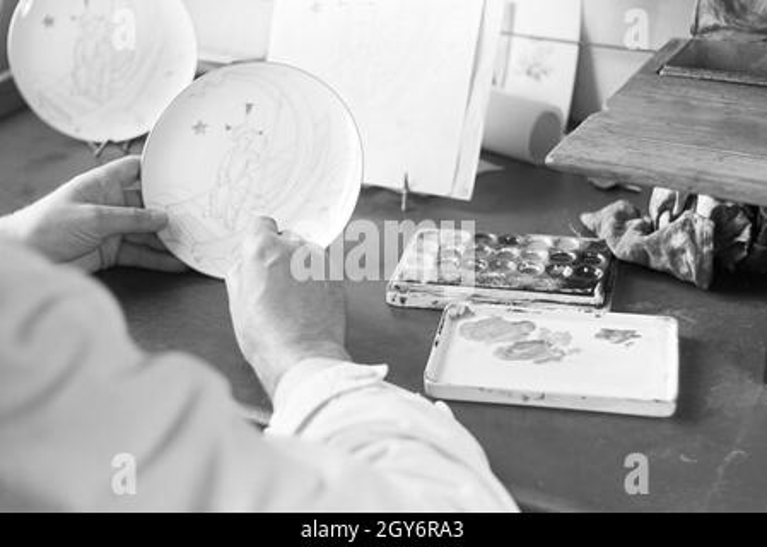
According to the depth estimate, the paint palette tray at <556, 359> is 4 ft from the camera.
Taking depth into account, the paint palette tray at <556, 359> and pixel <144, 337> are 1 ft apart.
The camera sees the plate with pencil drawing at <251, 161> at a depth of 5 ft.
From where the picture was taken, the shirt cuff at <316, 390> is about 4 ft away.
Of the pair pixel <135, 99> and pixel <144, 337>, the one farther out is pixel <135, 99>.
